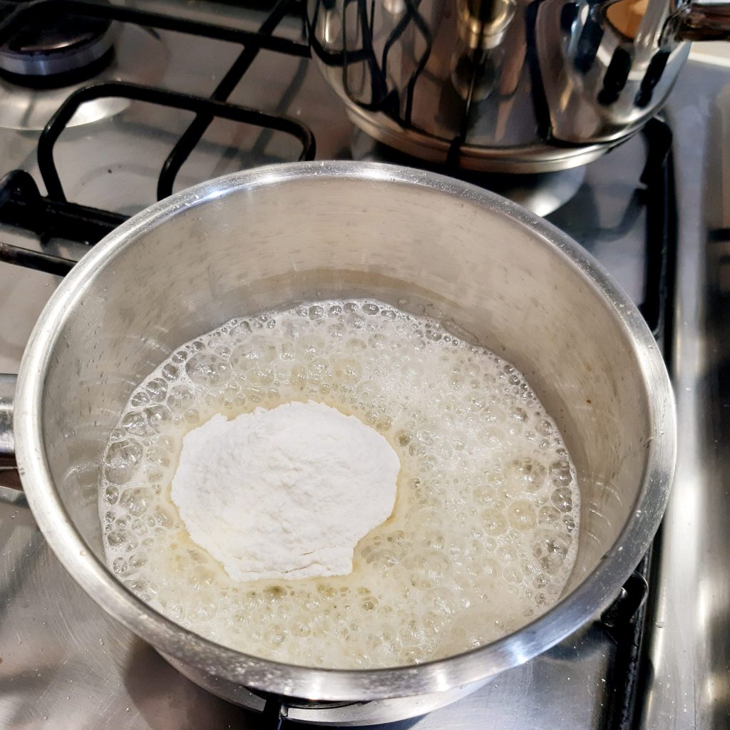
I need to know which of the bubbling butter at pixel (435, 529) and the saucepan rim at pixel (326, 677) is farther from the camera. the bubbling butter
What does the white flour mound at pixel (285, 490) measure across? 6.6 centimetres
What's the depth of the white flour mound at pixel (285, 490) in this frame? 30.7 centimetres
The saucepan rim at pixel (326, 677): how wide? 15.9 centimetres
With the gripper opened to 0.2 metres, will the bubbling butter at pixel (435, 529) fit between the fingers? yes
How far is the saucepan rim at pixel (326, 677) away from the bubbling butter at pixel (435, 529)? 9.0 centimetres
